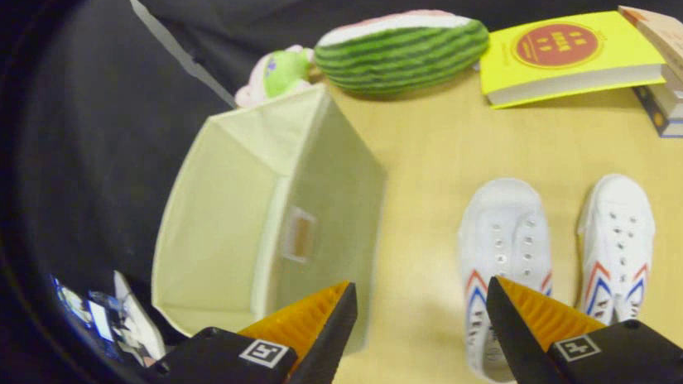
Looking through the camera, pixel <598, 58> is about 0.16 m away.
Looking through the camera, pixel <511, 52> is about 0.28 m away.
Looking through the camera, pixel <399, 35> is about 0.29 m away.
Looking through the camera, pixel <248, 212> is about 0.39 m away.
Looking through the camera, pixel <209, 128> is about 0.32 m away.
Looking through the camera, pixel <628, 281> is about 0.11 m away.
